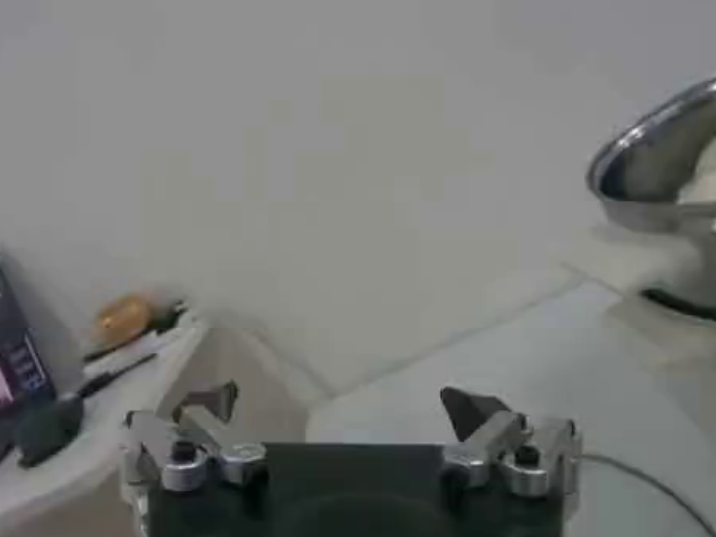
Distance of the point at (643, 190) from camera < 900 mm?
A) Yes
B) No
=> A) Yes
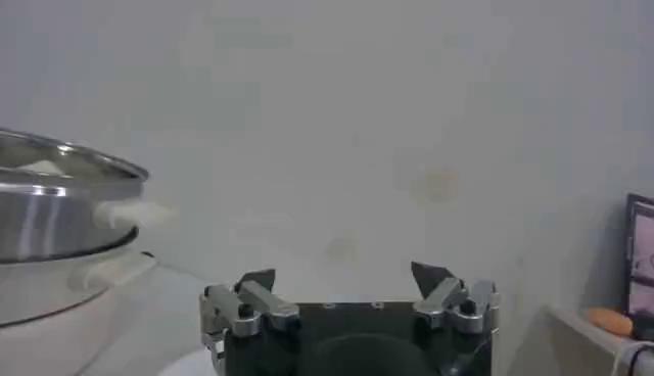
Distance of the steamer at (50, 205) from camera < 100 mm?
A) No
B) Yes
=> A) No
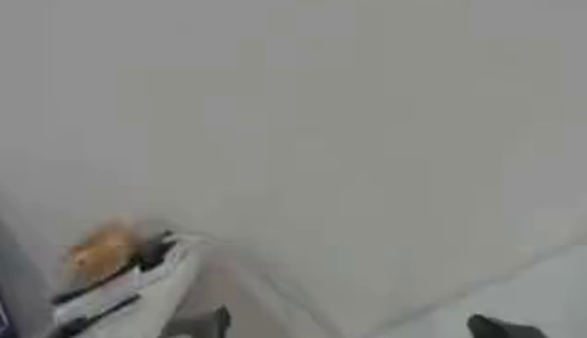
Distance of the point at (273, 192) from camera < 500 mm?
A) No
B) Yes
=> A) No
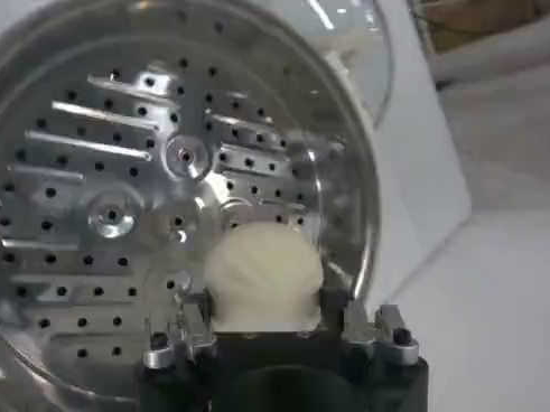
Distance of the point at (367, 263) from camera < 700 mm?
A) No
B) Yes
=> B) Yes
